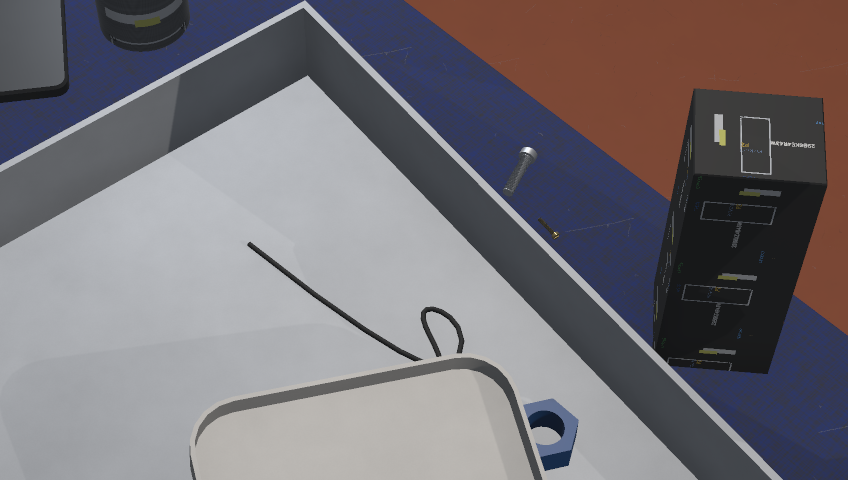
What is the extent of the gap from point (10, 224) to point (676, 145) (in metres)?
1.335

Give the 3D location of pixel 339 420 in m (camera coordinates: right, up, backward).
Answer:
(-0.052, -0.110, -1.095)

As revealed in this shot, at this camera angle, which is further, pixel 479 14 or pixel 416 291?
pixel 479 14

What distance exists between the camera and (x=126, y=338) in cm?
117.9

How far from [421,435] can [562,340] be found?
0.137m

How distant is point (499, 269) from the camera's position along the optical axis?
1209 mm

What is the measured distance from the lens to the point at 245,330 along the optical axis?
3.885 ft

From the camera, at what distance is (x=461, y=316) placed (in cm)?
119.3

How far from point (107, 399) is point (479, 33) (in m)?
1.435

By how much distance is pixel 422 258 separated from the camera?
122.0 cm

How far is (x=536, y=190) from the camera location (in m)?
1.259

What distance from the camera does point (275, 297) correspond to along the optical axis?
3.937 feet

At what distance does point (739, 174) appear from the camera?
101.1cm

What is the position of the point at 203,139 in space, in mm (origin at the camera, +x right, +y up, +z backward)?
(-157, 72, -1279)

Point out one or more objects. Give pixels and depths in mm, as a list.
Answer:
- nut (560, 424): 1130 mm
- bolt (520, 169): 1258 mm

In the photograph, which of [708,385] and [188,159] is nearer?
[708,385]

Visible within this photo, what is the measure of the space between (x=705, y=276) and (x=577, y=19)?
57.89 inches
